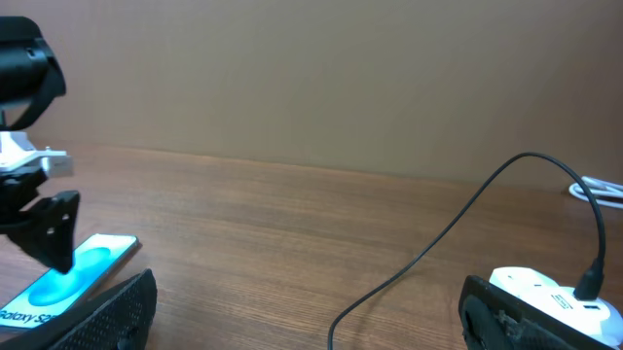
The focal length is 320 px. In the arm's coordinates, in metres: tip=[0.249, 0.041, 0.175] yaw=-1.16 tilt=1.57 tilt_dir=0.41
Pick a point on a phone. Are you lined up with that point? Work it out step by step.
Phone: pixel (56, 291)
Spot straight below the gripper: below the picture
Offset right in the picture: about -0.262 m
Offset up in the picture: about 0.173 m
Picture right, in the arm's axes = (cos(yaw), sin(yaw)) = (cos(-1.16), sin(-1.16)) = (0.399, -0.917)
Picture up, in the arm's axes = (-sin(yaw), cos(yaw)) = (0.917, 0.399)
Move = offset right * picture right + offset up * picture up = -0.262 * (0.399, -0.917) + 0.173 * (0.917, 0.399) = (0.054, 0.309) m
Goal = tip + move = (0.249, 0.041) + (0.054, 0.309) = (0.303, 0.350) m
Distance to move = sqrt(0.054^2 + 0.309^2) = 0.314 m
Lined up (within 0.02 m)? 0.314 >= 0.02, so no
